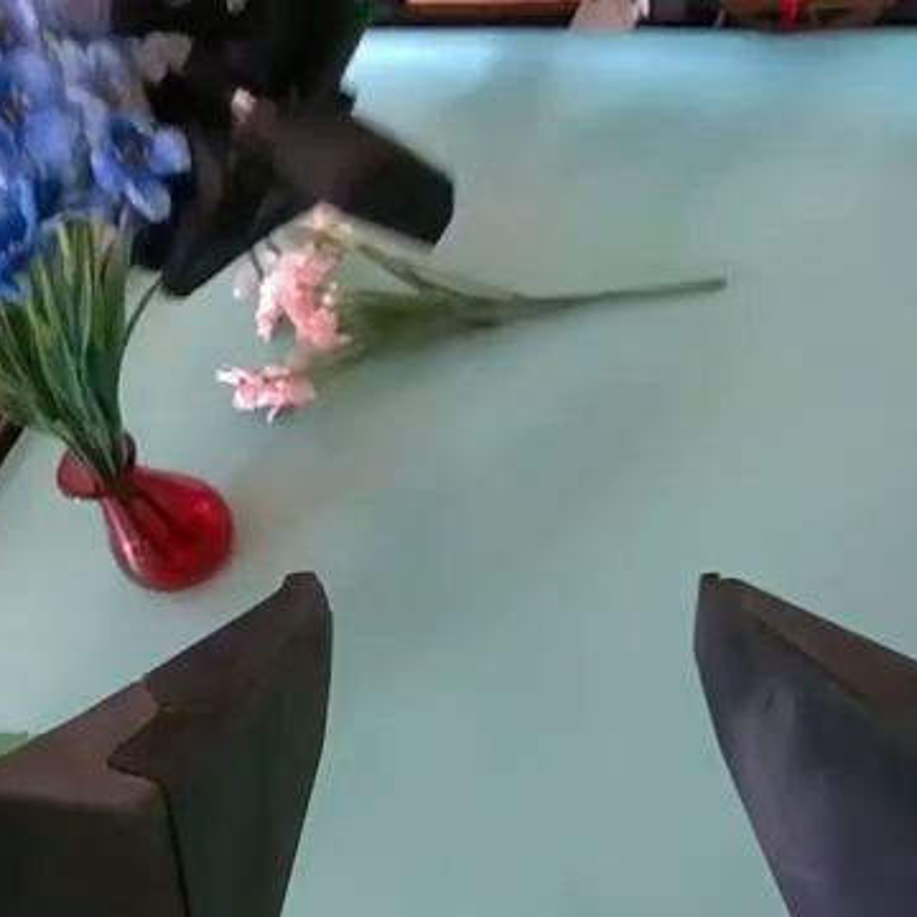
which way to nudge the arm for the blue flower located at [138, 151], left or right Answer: Left.
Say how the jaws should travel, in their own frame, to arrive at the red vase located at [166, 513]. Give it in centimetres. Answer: Left by 16 centimeters, down by 12 centimeters and forward by 31 centimeters.
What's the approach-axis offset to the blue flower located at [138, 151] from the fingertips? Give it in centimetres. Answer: 18 centimeters.
